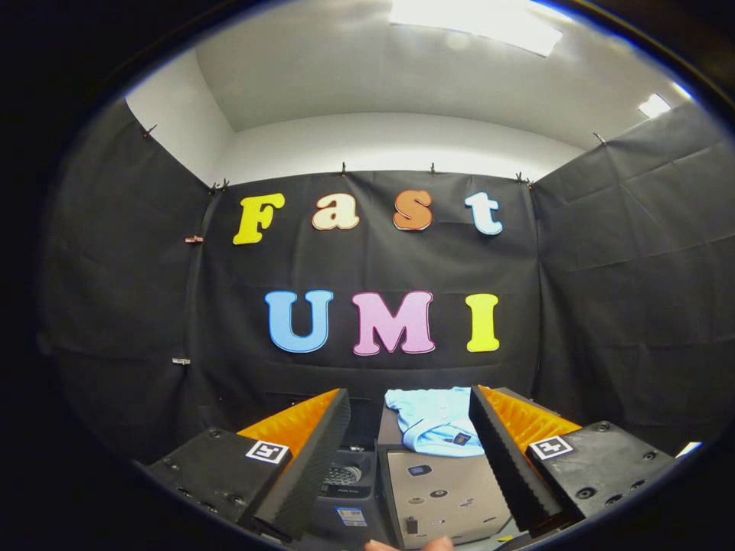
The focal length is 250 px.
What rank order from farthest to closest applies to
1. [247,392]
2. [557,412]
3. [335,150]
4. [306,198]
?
1. [335,150]
2. [306,198]
3. [247,392]
4. [557,412]

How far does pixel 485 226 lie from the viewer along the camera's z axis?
1.170 m

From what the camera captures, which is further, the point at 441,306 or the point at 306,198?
the point at 306,198

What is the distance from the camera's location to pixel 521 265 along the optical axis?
107.2cm

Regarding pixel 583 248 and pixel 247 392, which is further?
pixel 247 392

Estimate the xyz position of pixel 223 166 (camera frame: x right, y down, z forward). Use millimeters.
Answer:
(-1426, -1177, 1873)

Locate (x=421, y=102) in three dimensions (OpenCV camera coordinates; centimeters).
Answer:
(43.8, -204.2, 193.4)

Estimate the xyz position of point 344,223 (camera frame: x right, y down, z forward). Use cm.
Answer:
(-11.7, -29.1, 121.3)

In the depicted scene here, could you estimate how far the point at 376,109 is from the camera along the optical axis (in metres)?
2.049

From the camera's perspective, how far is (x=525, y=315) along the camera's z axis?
989 millimetres

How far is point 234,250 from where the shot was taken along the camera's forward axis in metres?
1.203

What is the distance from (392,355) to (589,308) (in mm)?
874

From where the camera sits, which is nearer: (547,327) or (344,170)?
(547,327)

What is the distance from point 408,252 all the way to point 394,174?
0.569 m

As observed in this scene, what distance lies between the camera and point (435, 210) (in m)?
1.217

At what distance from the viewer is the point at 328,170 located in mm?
1389

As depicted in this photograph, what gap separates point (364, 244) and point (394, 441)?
0.958m

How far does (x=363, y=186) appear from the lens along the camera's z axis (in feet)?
4.218

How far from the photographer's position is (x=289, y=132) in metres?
1.963

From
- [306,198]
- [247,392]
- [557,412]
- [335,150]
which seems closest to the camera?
[557,412]

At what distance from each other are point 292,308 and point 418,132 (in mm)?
2008

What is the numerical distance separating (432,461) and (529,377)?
2.889 feet

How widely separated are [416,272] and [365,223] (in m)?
0.369
